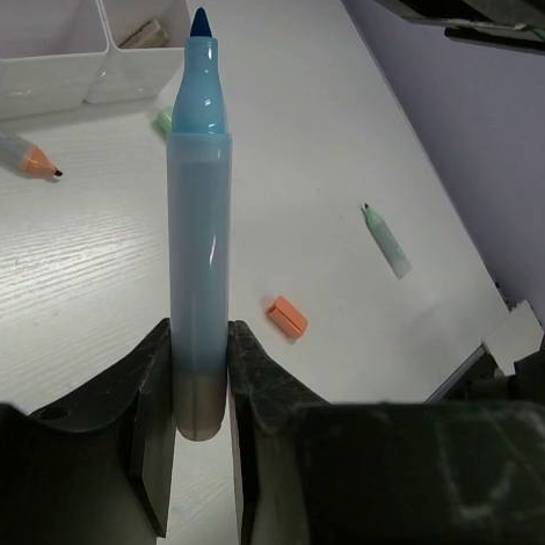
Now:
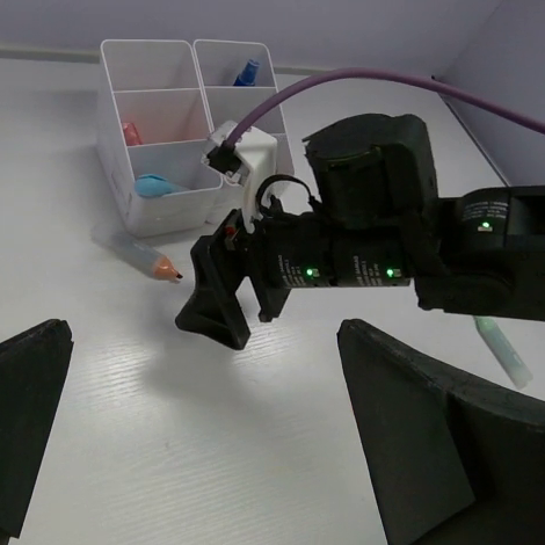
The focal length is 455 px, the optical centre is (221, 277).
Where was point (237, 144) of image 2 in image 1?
moved
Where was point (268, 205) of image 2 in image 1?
moved
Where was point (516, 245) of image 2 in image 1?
moved
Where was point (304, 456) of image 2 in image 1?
hidden
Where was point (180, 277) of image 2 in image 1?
[59, 175]
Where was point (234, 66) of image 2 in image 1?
out of view
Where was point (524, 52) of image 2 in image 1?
out of view
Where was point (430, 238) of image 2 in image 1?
moved
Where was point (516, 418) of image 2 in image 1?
on the gripper
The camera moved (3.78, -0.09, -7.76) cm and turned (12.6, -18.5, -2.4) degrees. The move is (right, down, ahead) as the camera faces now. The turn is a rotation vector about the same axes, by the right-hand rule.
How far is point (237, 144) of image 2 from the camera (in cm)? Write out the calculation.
Same point in image 1: it moved, so can't triangulate
Depth by eye ≈ 32.2 cm
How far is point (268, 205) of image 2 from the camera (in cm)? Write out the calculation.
Same point in image 1: it moved, so can't triangulate
Depth by eye ≈ 35.7 cm
